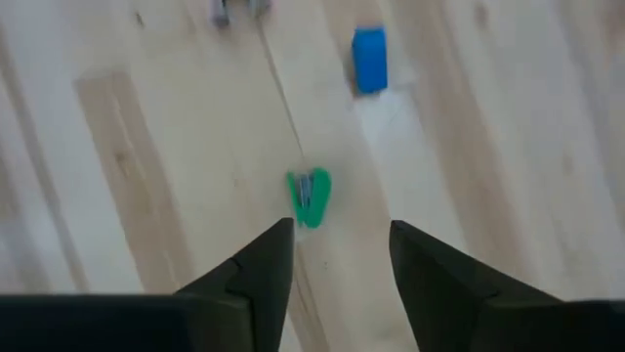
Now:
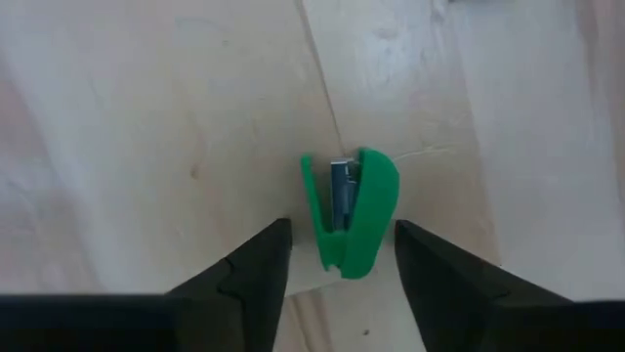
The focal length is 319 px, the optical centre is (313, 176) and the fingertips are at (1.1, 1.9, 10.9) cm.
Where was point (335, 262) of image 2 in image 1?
[304, 220]
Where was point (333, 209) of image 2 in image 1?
[302, 196]
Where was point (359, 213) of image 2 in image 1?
[314, 196]
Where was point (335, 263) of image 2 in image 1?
[304, 220]
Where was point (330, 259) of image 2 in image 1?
[301, 219]
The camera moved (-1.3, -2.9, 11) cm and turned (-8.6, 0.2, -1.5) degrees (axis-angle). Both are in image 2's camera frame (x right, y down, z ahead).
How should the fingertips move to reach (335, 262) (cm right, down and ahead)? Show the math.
Same point in image 1: (304, 220)
Lens distortion: small
Without the rotation = (304, 220) rotated by (8.6, -0.2, 1.5) degrees = (302, 172)
Parallax in y = 172 - 262 = -90 px
Pixels from centre = 172 - 176 = -4 px
Depth = (focal length · move down - pixels from centre · move ahead) / parallax = (319 · (-2.9) - (-4) · 11) / (-90) = (-925.1 - (-44)) / (-90) = -881.1 / (-90) = 9.8 cm
Right of the camera = (x - centre x) · depth / focal length = (335 - 313) · 9.8 / 319 = 0.7 cm
Down from the camera = (y - centre y) · depth / focal length = (262 - 176) · 9.8 / 319 = 2.6 cm
From the fingertips = (right, down, depth) - fingertips = (0.7, 2.6, 9.8) - (1.1, 1.9, 10.9) = (-0.4, 0.7, -1.1) cm
Would closing now pinch that exact spot? yes
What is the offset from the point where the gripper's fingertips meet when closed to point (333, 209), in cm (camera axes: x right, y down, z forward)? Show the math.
Same point in image 1: (302, 196)
Lens distortion: small
Without the rotation = (302, 196) rotated by (8.6, -0.2, 1.5) degrees = (301, 148)
Parallax in y = 148 - 209 = -61 px
Pixels from centre = 148 - 176 = -28 px
Depth = (focal length · move down - pixels from centre · move ahead) / parallax = (319 · (-2.9) - (-28) · 11) / (-61) = (-925.1 - (-308)) / (-61) = -617.1 / (-61) = 10.1 cm
Right of the camera = (x - centre x) · depth / focal length = (333 - 313) · 10.1 / 319 = 0.6 cm
Down from the camera = (y - centre y) · depth / focal length = (209 - 176) · 10.1 / 319 = 1.0 cm
From the fingertips = (right, down, depth) - fingertips = (0.6, 1.0, 10.1) - (1.1, 1.9, 10.9) = (-0.5, -0.9, -0.8) cm
Would closing now pinch that exact spot? maybe
